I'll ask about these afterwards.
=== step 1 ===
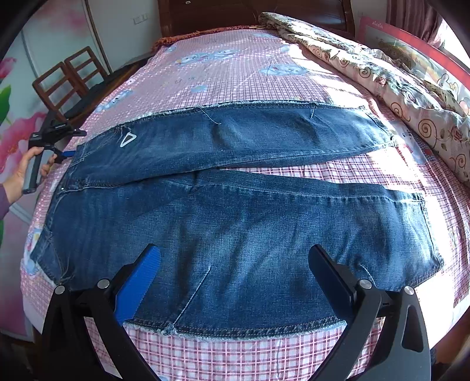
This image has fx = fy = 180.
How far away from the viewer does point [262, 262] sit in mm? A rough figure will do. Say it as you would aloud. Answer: one hundred ninety millimetres
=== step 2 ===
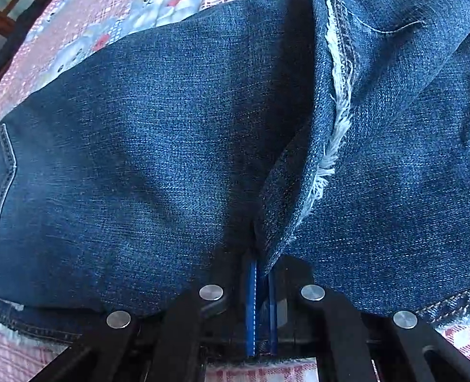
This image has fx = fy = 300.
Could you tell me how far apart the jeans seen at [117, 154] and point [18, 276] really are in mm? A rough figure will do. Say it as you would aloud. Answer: one hundred thirty millimetres
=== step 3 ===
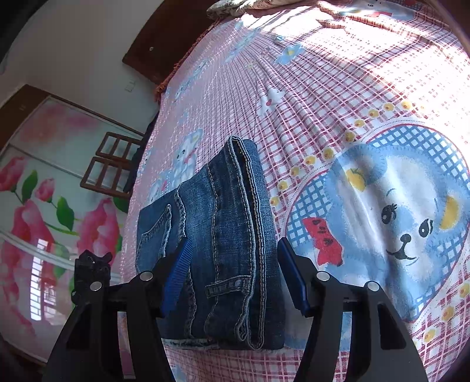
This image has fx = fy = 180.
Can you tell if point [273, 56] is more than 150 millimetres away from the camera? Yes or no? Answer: yes
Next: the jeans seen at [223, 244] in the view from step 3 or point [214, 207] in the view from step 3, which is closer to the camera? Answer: the jeans seen at [223, 244] in the view from step 3
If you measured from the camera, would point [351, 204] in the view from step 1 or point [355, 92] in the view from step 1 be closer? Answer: point [351, 204] in the view from step 1
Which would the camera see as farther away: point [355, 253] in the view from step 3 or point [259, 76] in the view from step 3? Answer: point [259, 76] in the view from step 3
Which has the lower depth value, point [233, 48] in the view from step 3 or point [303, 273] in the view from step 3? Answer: point [303, 273] in the view from step 3
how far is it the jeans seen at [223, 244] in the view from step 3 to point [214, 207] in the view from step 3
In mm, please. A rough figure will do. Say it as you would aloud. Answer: forty-one millimetres
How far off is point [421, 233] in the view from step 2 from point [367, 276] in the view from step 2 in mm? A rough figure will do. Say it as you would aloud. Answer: twenty-eight millimetres
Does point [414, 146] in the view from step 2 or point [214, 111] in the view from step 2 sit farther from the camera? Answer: point [214, 111] in the view from step 2
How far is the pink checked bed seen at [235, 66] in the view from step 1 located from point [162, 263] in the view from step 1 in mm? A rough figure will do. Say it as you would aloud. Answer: six hundred thirty-six millimetres
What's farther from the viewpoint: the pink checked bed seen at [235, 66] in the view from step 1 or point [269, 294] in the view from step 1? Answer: the pink checked bed seen at [235, 66] in the view from step 1
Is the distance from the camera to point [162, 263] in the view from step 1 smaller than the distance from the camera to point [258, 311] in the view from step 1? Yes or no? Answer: no
